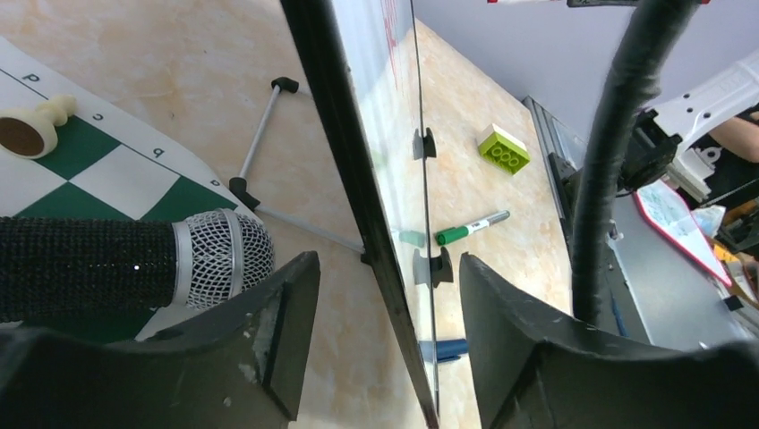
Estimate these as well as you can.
**Would a rule saying the gripper must be to the right of the green toy brick seen at (501, 149), in the camera's view, be satisfied?**
no

**To approach the green toy brick seen at (501, 149), should a gripper at the image's centre head left or right in the picture?**
right

